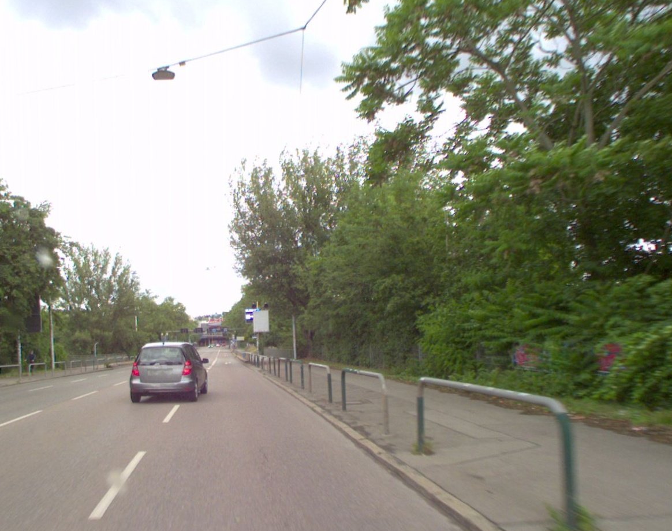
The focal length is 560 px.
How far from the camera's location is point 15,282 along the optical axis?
2969 cm

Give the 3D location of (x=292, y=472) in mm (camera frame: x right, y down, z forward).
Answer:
(-507, 2359, 6288)

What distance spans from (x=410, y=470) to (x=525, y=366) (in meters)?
9.17

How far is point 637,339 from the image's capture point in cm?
1055

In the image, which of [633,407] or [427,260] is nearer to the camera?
[633,407]

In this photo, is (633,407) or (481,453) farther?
(633,407)

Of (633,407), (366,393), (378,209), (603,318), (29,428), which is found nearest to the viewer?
(29,428)

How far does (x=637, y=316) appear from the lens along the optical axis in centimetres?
1134

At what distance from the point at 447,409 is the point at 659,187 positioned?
8.13 m

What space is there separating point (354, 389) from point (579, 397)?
5841 millimetres

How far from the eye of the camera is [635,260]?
53.2ft

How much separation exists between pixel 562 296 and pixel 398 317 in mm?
12067

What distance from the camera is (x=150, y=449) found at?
7245 mm

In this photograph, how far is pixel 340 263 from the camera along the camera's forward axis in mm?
28774

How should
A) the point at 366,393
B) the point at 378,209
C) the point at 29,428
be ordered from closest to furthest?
the point at 29,428 < the point at 366,393 < the point at 378,209

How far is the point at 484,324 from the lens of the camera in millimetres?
17649

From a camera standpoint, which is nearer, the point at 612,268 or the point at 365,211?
the point at 612,268

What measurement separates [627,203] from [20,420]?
13.4 m

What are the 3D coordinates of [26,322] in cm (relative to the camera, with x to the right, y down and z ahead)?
(-2180, 378, 3584)

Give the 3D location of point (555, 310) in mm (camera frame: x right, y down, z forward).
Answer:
(4704, 1068, 13885)

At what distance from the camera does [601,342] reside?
36.4 feet

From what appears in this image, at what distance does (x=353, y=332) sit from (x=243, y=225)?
64.5ft

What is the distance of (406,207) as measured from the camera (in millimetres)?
22529
